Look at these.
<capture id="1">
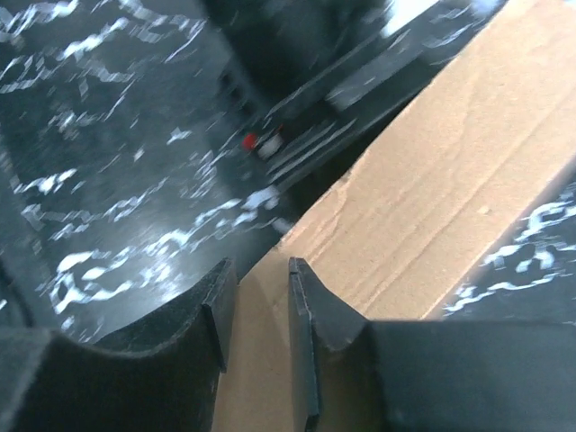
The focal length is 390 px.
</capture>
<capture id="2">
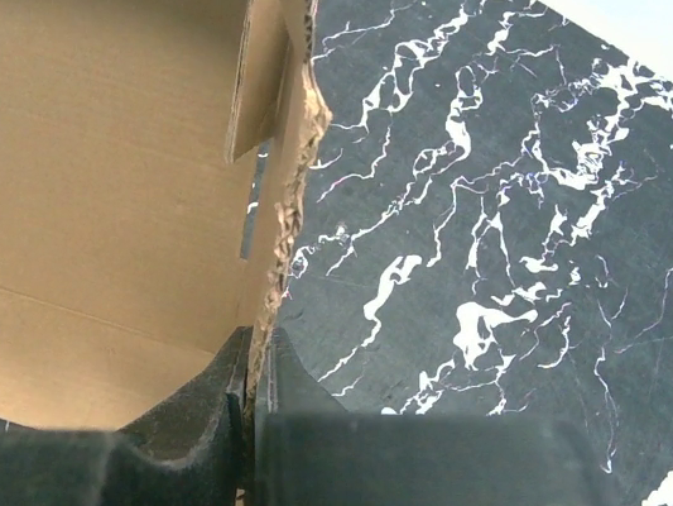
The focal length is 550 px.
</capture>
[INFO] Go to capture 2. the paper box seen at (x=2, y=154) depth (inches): 8.1
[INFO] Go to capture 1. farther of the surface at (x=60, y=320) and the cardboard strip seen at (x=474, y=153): surface at (x=60, y=320)
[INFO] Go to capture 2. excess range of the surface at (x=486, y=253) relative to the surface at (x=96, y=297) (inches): 3.6
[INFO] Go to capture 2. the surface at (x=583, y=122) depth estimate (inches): 16.3
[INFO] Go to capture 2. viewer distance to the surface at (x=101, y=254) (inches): 9.2
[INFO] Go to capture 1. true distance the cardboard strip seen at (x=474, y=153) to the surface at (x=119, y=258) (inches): 10.3
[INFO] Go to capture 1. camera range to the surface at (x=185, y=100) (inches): 12.4
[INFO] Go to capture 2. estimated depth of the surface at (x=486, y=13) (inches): 17.8
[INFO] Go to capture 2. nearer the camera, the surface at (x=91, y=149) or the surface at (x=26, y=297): surface at (x=91, y=149)
